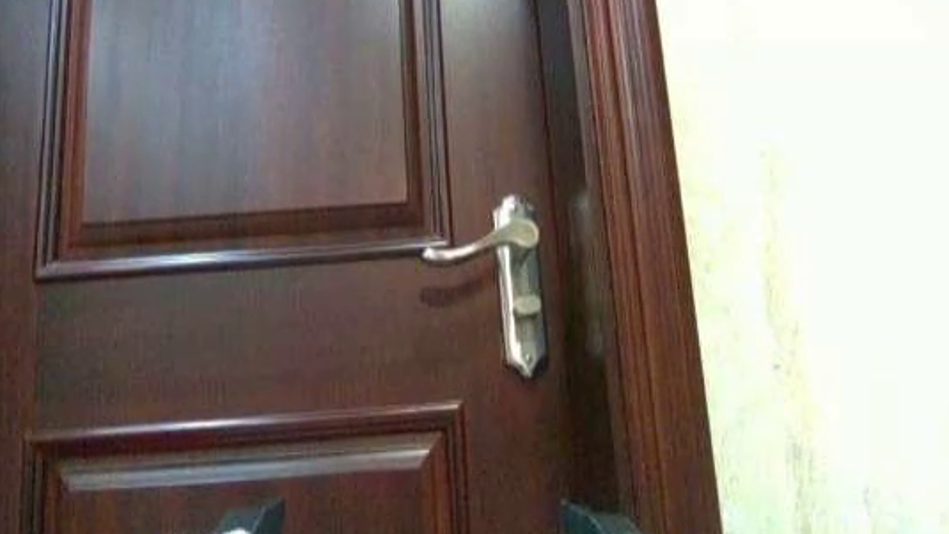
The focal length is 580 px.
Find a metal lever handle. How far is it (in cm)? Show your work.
Pixel: (518, 233)
Opposite edges: (423, 253), (538, 230)
Size in the image = sqrt((538 - 423)^2 + (253 - 230)^2) = 117 px
Actual size: about 11.5 cm
Depth = focal length * actual size / size in the image = 580 * 11.5 / 117 = 57.0 cm
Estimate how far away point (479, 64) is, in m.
0.649
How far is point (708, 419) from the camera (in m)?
0.487
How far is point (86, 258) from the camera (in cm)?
60.6
